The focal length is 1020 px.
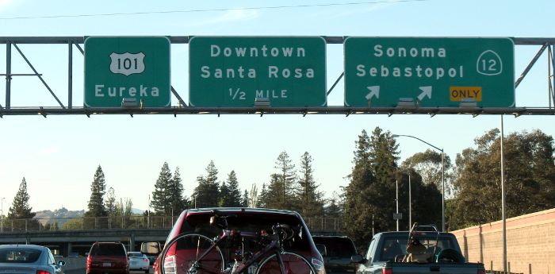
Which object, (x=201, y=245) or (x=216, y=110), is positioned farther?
(x=216, y=110)

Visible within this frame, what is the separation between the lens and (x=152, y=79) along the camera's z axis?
2941 cm

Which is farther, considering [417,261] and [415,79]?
[415,79]

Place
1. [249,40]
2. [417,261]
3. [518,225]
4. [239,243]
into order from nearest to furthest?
1. [239,243]
2. [417,261]
3. [249,40]
4. [518,225]

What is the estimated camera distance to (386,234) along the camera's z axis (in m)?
18.7

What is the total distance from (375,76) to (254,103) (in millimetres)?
3638

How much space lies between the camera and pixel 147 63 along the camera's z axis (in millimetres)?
29453

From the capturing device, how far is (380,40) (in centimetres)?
2966

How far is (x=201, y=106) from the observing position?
2955 centimetres

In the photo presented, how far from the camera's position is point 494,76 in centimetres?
3008

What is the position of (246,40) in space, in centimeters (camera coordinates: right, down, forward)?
(-91, -278, 2945)

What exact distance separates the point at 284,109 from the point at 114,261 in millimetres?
15811

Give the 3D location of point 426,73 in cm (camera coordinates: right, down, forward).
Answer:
(433, -185, 2958)

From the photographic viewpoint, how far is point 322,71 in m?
29.7

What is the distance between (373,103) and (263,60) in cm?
346

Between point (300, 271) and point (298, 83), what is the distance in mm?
18494

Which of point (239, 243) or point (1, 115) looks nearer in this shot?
point (239, 243)

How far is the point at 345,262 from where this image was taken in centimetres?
2597

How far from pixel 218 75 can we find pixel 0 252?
1052 cm

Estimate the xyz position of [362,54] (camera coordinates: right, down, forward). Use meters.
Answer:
(2.49, -2.41, 29.67)

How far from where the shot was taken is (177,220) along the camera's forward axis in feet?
40.0

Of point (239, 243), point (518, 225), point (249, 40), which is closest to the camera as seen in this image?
point (239, 243)

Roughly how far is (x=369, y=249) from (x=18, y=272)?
6636mm
